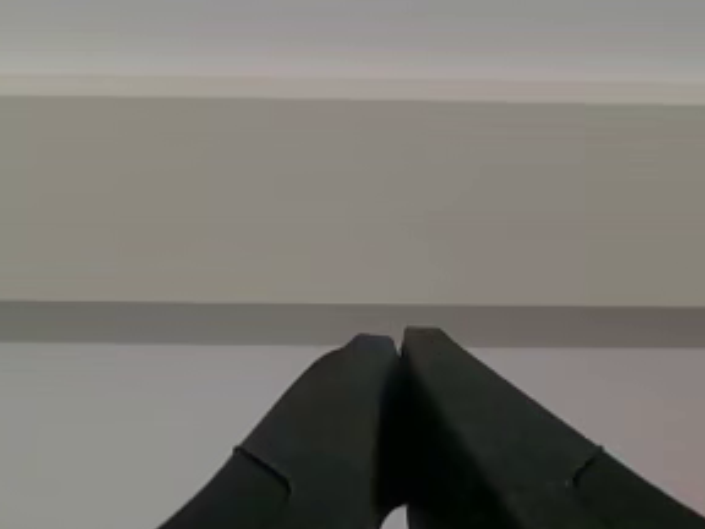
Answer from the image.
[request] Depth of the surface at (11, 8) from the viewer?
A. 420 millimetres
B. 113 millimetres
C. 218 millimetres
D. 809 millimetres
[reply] A.
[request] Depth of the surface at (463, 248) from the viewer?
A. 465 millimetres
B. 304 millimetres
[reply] A.
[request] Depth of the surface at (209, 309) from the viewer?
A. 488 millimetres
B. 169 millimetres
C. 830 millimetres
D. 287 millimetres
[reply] A.
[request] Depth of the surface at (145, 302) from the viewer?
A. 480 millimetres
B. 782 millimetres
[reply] A.
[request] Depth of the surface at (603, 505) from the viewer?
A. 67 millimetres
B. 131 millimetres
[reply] A.
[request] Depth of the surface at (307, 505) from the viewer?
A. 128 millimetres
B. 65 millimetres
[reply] B.
